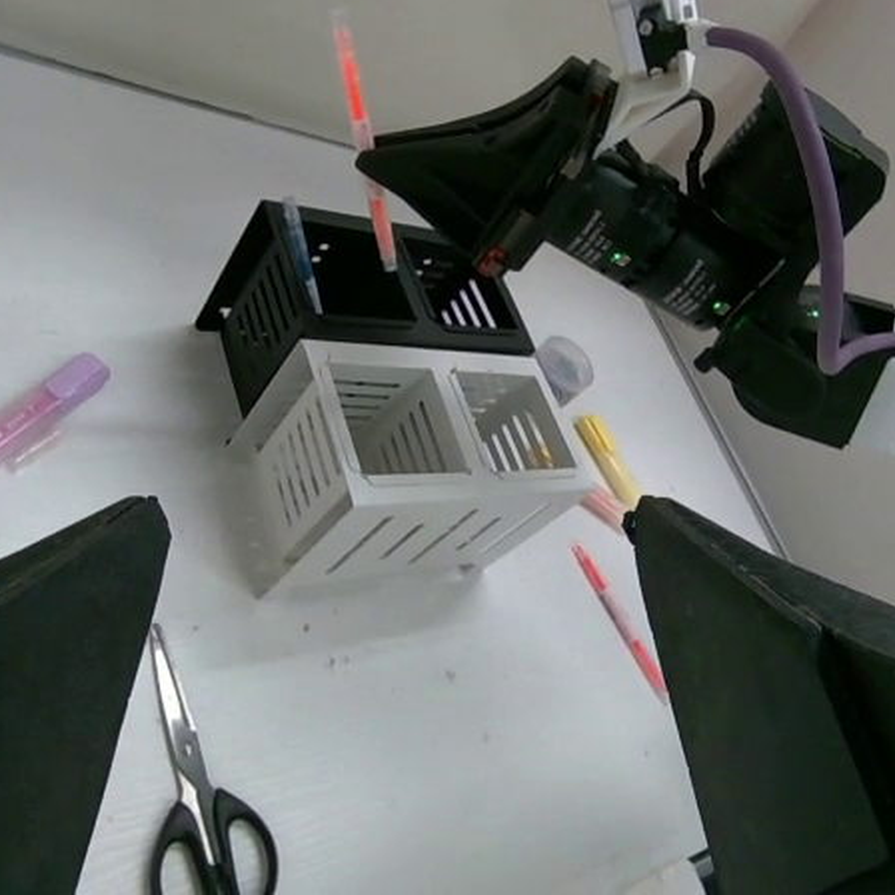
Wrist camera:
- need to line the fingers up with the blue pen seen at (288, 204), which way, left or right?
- left
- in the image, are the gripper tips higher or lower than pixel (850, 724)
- higher
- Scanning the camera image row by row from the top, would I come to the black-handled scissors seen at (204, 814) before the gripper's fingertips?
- no
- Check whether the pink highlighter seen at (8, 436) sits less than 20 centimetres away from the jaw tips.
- no
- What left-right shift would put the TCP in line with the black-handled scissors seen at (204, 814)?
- left 11.0 centimetres
